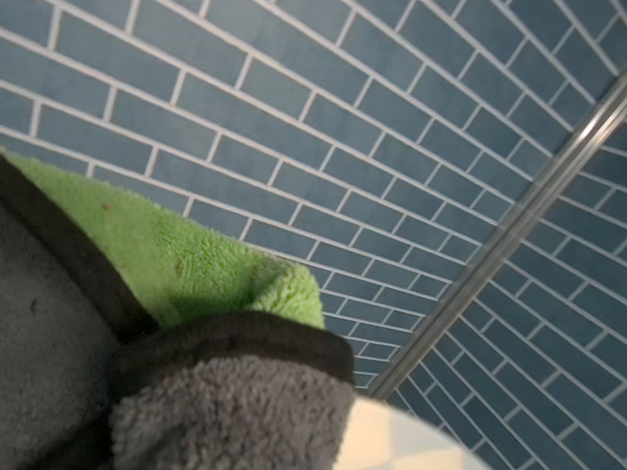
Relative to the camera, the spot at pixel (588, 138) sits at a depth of 74.0 cm.
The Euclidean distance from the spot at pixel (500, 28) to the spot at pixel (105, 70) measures 48.0 cm.
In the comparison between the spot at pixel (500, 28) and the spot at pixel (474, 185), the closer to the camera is the spot at pixel (500, 28).
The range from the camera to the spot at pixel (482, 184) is 70.3 cm.
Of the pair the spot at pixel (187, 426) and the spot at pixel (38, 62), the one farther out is the spot at pixel (38, 62).
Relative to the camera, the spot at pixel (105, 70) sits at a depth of 33.9 cm.
